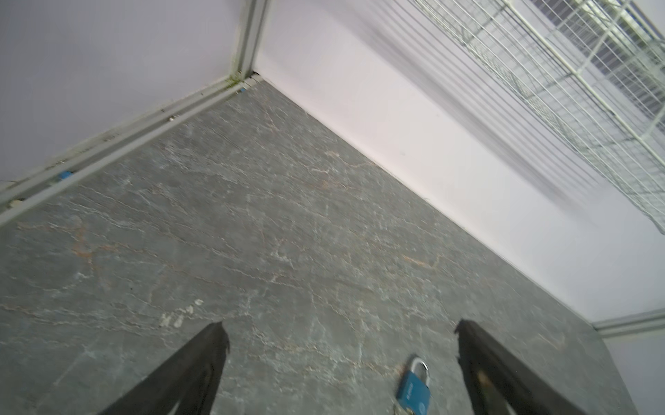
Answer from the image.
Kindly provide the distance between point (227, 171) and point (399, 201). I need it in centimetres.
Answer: Point (399, 201) lies at a distance from point (227, 171) of about 34.4 centimetres.
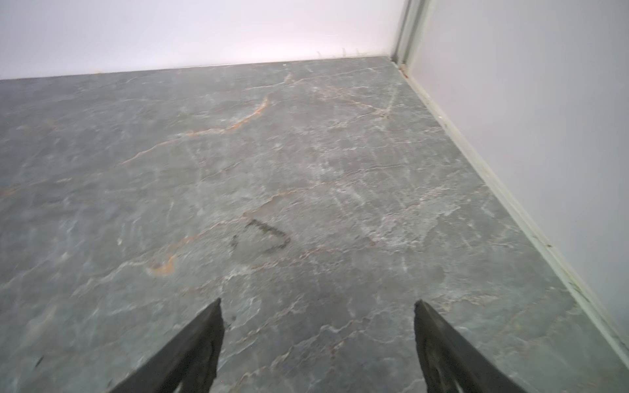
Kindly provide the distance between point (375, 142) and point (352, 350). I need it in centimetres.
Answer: Point (352, 350) lies at a distance from point (375, 142) of about 19.6 centimetres.
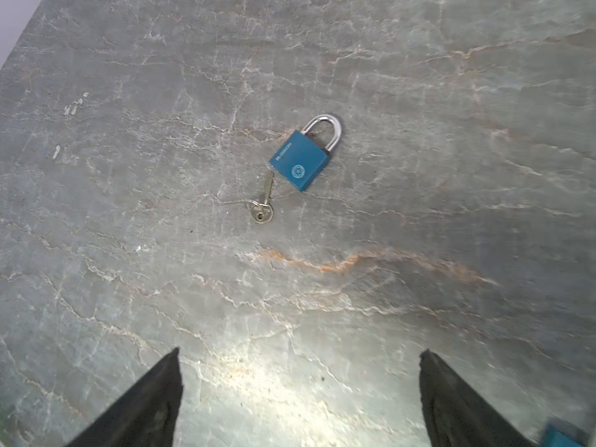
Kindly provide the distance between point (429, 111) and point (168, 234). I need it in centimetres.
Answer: Point (168, 234) lies at a distance from point (429, 111) of about 24.6 centimetres.
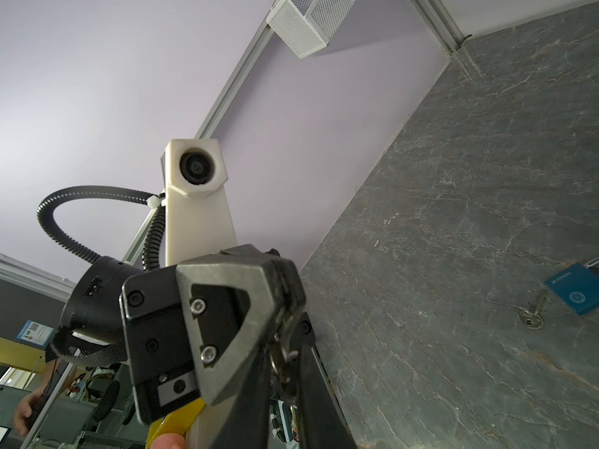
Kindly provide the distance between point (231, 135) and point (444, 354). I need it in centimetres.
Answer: Point (444, 354) lies at a distance from point (231, 135) of about 55.5 centimetres.
